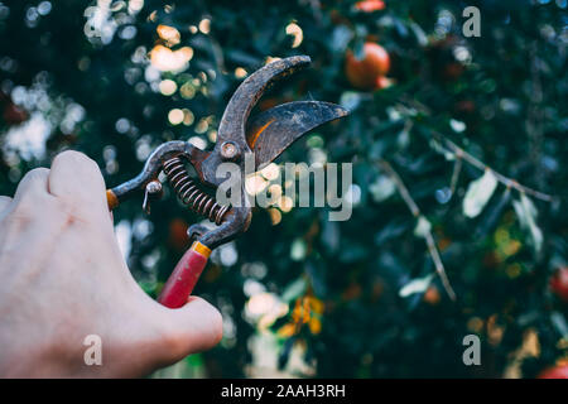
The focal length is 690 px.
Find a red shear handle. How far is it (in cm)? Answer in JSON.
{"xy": [184, 277], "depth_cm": 35.5}
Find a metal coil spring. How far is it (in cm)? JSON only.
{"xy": [192, 192], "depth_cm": 38.2}
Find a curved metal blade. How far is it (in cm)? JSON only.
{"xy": [287, 126], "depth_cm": 39.4}
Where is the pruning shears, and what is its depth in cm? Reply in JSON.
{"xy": [225, 149], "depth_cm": 38.2}
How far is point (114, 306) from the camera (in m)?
0.331
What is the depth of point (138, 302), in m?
0.336
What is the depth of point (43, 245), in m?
0.333
